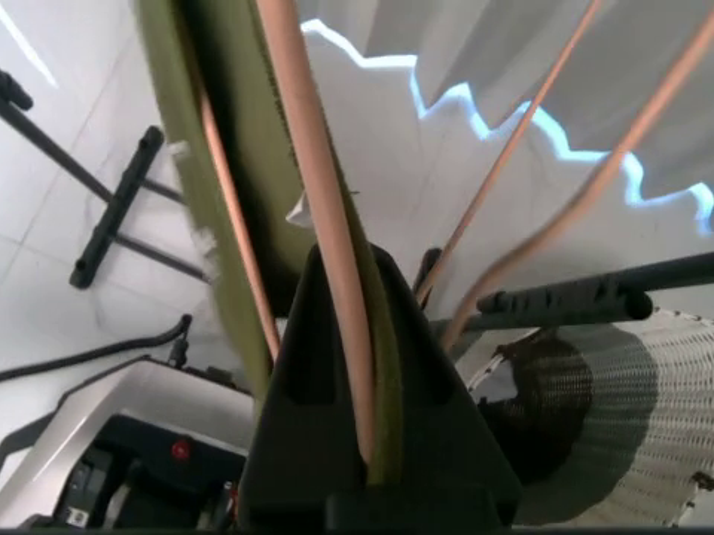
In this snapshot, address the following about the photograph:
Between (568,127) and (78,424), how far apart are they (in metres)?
1.217

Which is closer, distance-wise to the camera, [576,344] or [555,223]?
[576,344]

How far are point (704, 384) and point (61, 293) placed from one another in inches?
48.17

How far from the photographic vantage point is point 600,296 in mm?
446

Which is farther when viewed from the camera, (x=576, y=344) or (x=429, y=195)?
(x=429, y=195)

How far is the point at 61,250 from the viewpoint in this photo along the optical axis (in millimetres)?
1025

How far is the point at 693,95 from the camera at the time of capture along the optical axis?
38.13 inches

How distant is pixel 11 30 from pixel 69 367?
82.8cm

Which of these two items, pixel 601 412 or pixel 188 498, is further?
pixel 601 412

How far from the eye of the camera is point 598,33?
0.902 meters

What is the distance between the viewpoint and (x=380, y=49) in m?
1.158

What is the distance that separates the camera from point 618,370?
956mm

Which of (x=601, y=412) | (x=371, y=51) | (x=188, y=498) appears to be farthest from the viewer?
(x=371, y=51)

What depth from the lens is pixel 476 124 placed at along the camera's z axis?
1.211m

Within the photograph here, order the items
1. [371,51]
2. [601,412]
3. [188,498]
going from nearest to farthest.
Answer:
[188,498] < [601,412] < [371,51]

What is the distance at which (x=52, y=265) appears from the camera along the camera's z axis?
1.017 metres

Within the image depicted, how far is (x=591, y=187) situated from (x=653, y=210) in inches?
6.76

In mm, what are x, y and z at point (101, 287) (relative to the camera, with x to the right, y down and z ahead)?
(-575, 45, 1028)

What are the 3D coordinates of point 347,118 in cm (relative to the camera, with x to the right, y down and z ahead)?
(-2.7, -36.4, 117.4)

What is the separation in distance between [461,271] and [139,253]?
2.456 ft

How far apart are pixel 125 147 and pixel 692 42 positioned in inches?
44.23

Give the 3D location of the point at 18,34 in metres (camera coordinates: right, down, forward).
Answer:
(-0.819, -0.566, 1.074)

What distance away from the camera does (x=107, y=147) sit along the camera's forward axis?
3.527ft
